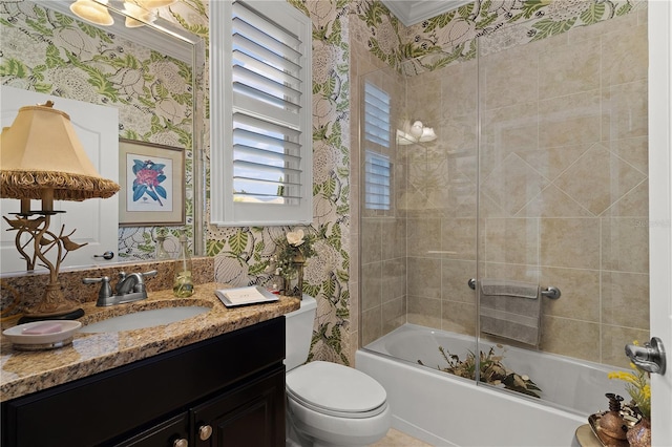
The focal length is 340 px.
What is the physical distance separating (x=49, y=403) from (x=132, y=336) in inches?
7.8

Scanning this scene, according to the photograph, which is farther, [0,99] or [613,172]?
[613,172]

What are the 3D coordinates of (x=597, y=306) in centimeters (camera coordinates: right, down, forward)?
(143, 46, 186)

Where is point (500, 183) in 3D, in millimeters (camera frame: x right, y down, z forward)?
(986, -243, 2045)

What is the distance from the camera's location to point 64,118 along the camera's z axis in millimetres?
1016

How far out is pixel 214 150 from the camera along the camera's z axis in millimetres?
1598

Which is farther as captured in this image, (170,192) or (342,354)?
(342,354)

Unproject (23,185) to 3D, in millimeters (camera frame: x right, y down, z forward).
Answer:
(-832, -102, 908)

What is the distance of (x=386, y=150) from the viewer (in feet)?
7.65

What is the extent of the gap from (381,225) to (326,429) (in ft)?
4.27

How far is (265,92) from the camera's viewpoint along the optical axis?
71.6 inches

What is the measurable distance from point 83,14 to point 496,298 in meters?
2.38

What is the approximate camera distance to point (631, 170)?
5.62 feet

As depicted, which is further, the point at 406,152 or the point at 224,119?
the point at 406,152

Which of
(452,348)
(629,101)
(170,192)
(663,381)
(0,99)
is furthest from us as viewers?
(452,348)

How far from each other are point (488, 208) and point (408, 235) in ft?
1.91

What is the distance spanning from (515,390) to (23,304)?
6.82 ft

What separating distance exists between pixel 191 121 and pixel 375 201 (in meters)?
1.22

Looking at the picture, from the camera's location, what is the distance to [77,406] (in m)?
0.70

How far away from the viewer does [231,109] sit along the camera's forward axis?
65.1 inches

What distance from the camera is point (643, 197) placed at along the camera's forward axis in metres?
1.69

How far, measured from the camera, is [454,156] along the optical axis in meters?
2.24

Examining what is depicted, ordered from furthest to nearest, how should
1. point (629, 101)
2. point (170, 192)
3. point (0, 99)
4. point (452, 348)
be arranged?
point (452, 348) → point (629, 101) → point (170, 192) → point (0, 99)
